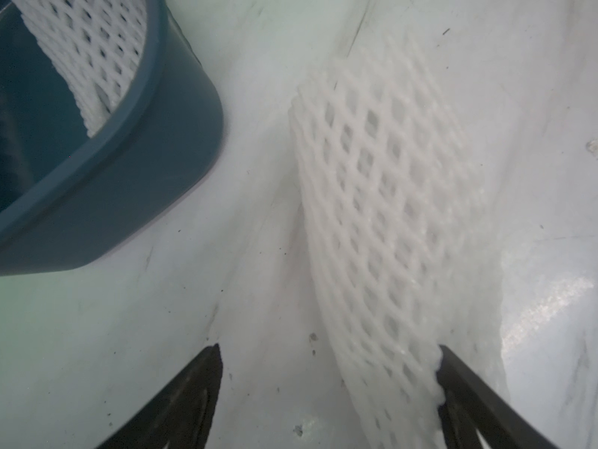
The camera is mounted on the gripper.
The TCP reaches the dark blue bin @ x=66, y=192 after a tool-frame translation of 9.2 centimetres left, 5.6 centimetres up and 2.1 centimetres forward.
